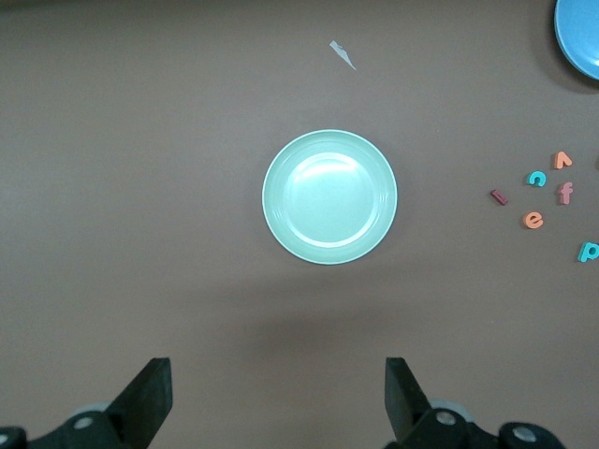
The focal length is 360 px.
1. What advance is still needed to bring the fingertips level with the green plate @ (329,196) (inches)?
Still 15.5 in.
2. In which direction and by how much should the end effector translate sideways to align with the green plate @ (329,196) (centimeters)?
Roughly 5.1 cm right for the green plate @ (329,196).
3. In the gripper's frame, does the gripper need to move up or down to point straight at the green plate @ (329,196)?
To aim directly at the green plate @ (329,196), the end effector must shift, in its own frame, up.
